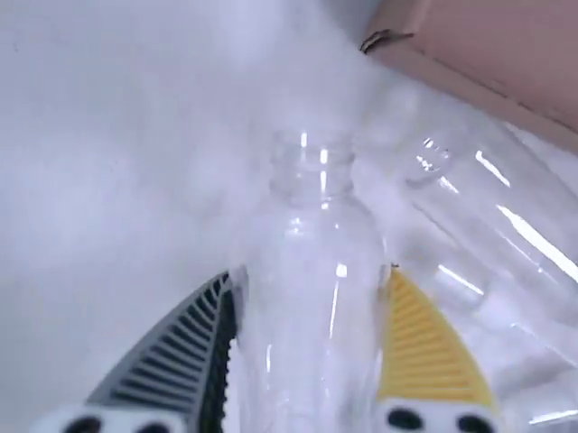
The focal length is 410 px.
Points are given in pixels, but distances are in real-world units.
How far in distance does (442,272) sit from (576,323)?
2.92 inches

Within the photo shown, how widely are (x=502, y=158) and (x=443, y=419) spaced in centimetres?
14.0

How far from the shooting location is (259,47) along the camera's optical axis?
0.17m

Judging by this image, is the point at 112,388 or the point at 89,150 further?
the point at 89,150

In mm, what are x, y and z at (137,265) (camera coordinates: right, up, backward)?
(-69, -21, -185)

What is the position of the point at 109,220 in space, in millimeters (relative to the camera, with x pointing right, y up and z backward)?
(-79, -1, -180)

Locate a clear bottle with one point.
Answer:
[316,207]

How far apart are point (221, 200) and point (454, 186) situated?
0.10 m

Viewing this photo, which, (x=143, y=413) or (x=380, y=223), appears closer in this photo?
(x=143, y=413)

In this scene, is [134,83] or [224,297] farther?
[134,83]

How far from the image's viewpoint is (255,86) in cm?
17.0

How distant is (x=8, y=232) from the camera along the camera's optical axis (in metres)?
0.18

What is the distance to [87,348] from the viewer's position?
0.19 m

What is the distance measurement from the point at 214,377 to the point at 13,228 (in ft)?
0.46

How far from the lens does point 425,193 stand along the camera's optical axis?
0.599 ft

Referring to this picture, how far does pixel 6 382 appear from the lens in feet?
0.64

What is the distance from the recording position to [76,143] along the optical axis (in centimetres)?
17.2

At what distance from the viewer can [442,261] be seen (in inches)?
7.47
